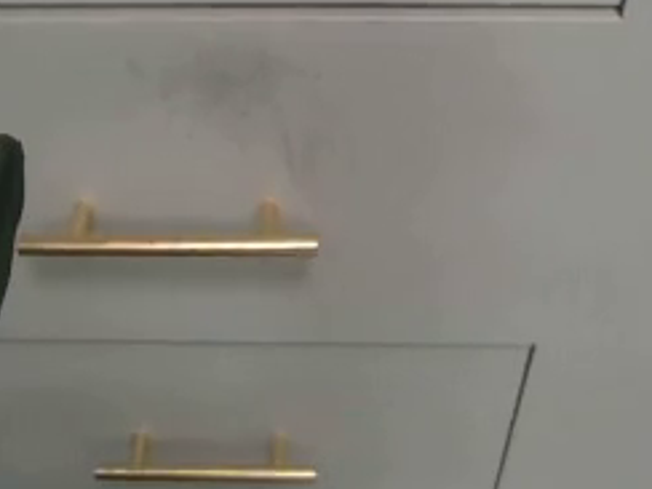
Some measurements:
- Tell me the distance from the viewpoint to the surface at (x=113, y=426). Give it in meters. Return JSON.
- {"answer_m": 0.583}
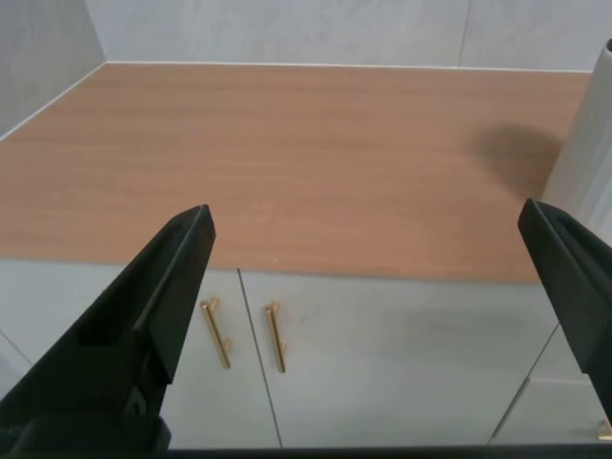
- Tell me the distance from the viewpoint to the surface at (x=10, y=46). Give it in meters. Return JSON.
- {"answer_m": 0.711}
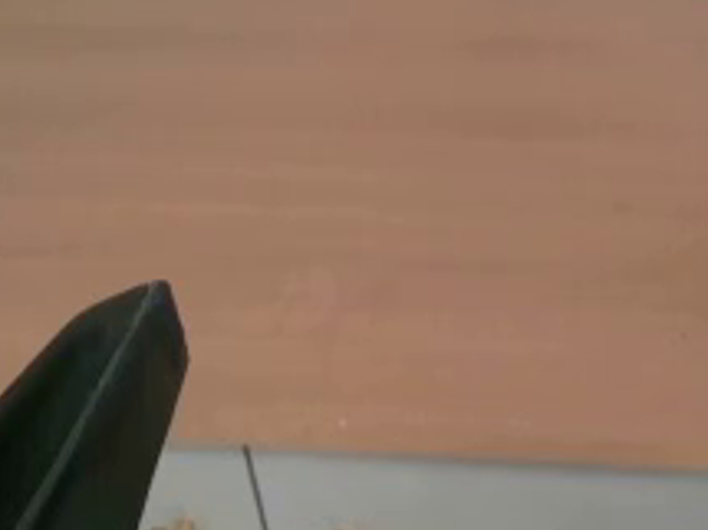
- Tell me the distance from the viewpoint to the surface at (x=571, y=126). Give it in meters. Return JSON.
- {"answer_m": 0.637}
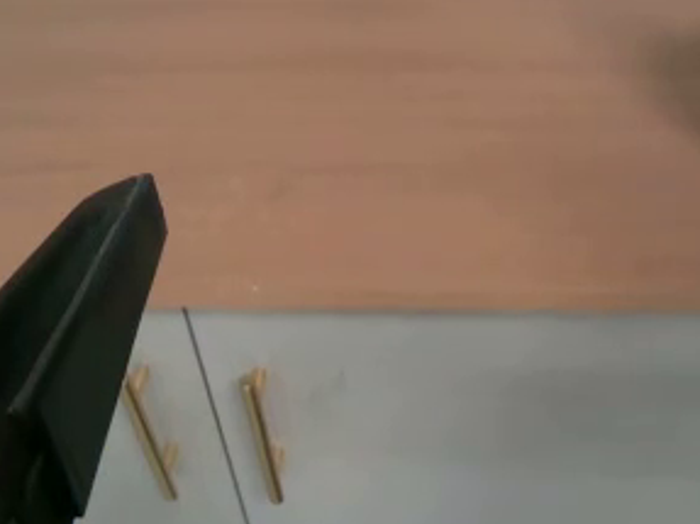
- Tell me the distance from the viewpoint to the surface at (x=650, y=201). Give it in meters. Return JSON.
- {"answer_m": 0.499}
